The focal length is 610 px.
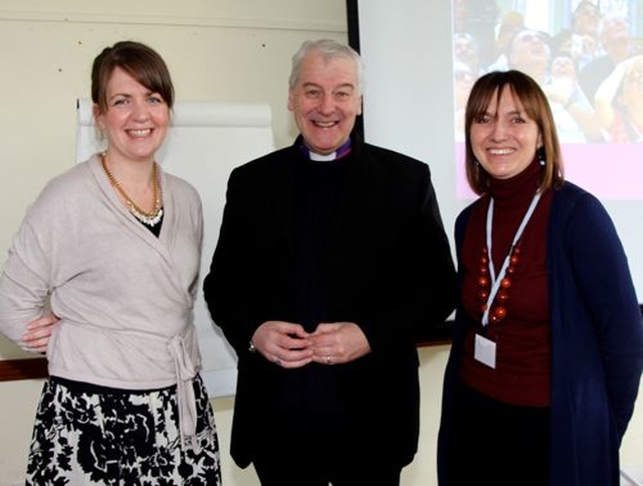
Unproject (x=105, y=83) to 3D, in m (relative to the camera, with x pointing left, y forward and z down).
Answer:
(0.48, 1.36, -0.36)

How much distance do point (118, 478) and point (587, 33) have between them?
211 cm

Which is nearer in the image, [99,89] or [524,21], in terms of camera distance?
[99,89]

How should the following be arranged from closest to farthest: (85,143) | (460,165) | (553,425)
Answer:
1. (553,425)
2. (85,143)
3. (460,165)

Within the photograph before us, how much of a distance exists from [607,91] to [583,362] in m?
1.36

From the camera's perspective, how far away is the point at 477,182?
153 centimetres

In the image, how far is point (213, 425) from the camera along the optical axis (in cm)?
152

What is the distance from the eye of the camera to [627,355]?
50.5 inches

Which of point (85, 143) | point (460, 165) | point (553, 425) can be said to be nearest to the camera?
point (553, 425)

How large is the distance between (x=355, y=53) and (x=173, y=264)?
68cm

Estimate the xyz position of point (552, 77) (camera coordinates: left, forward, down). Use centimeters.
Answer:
(-84, 221, -60)

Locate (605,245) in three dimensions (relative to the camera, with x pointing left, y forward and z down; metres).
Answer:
(-0.58, 1.23, 0.00)

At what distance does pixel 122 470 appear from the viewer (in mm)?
1354

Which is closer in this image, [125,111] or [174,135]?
[125,111]

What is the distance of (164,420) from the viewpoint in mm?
1383

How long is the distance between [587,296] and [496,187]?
1.04 ft

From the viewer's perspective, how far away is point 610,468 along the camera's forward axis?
4.39ft

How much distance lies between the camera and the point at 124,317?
4.42 feet

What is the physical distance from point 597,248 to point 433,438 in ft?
5.42

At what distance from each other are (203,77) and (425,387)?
155 centimetres

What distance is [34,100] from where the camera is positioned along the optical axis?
213 cm

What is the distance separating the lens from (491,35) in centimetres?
216

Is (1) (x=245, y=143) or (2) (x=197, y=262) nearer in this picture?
(2) (x=197, y=262)
